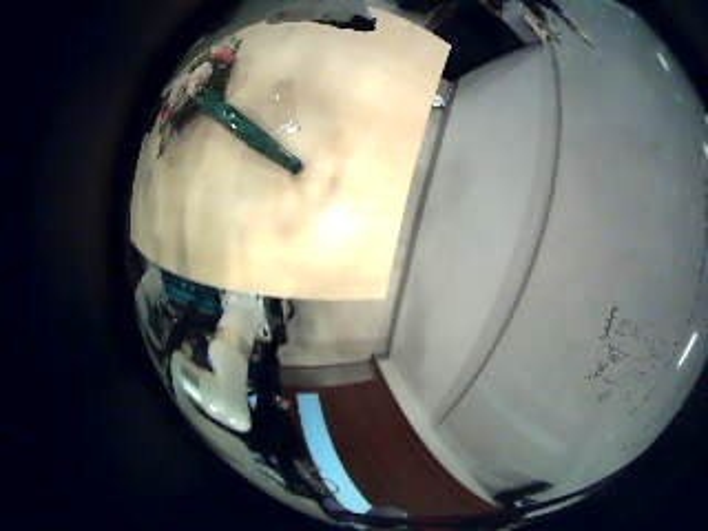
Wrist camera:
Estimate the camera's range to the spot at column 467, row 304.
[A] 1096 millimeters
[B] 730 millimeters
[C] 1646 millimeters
[B] 730 millimeters
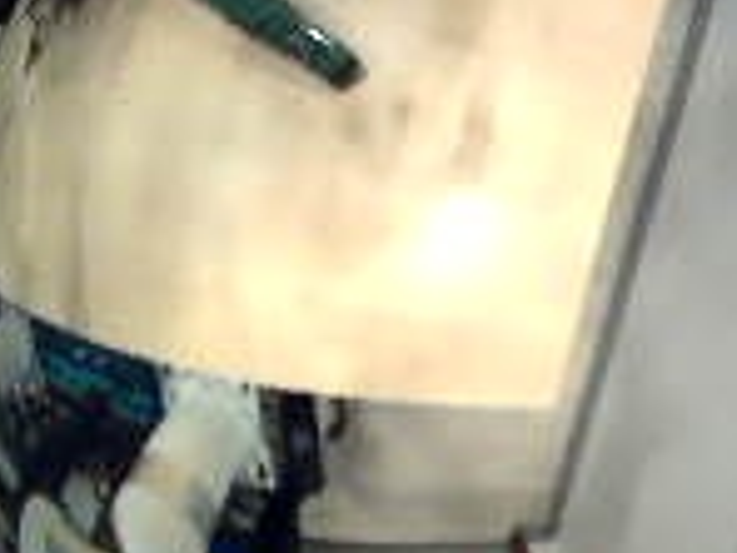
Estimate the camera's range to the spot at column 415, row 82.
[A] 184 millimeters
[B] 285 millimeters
[B] 285 millimeters
